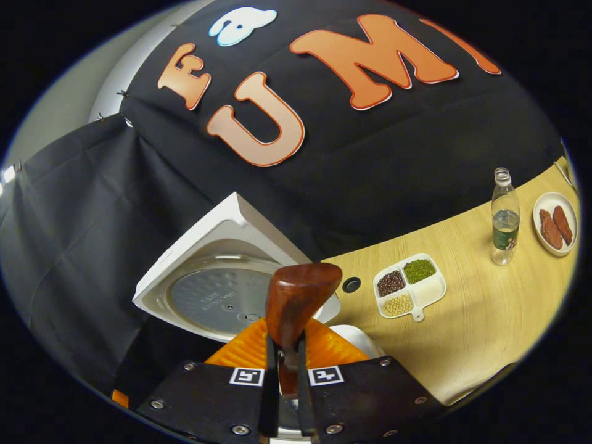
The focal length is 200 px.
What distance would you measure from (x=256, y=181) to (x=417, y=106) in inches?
22.77

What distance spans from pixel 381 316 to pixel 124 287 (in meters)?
0.92

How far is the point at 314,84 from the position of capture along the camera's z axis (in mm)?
397

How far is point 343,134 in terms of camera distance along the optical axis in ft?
1.57

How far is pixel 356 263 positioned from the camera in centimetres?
59.2

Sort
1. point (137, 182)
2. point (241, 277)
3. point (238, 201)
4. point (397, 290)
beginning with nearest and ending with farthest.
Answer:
point (238, 201)
point (241, 277)
point (397, 290)
point (137, 182)

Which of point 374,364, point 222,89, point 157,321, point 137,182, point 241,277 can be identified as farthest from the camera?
point 137,182

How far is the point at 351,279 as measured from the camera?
54.5 centimetres

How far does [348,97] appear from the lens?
40.0 centimetres

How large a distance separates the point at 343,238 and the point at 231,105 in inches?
25.76

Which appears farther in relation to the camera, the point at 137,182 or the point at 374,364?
the point at 137,182

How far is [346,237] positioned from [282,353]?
66.0cm

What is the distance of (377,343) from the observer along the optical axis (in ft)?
1.04

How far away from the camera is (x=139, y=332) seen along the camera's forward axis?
0.46 m

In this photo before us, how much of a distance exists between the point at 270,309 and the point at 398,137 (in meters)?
0.54

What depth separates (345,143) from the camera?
0.50 metres

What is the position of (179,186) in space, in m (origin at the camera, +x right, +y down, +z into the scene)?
(-0.523, -0.186, 0.775)

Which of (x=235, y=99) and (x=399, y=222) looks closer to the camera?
(x=235, y=99)

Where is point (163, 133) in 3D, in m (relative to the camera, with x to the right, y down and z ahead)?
(-0.547, -0.428, 0.612)

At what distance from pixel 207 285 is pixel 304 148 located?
1.610 ft

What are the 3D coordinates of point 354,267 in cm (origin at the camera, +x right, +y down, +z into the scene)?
(18.3, 15.9, 58.6)

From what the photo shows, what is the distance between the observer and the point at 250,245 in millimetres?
163

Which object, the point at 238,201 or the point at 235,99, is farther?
the point at 235,99
